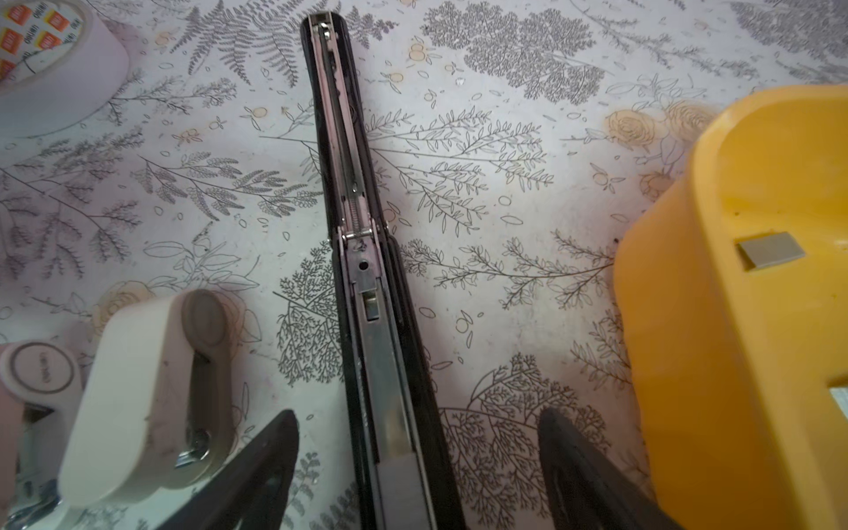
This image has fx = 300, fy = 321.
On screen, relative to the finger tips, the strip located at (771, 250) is higher.
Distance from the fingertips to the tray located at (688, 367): 8.6 centimeters.
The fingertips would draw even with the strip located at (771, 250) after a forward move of 6.1 centimeters.
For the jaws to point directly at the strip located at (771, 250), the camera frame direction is up.
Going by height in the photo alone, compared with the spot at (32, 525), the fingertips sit higher.
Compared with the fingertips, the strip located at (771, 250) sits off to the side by 16.5 centimeters right.
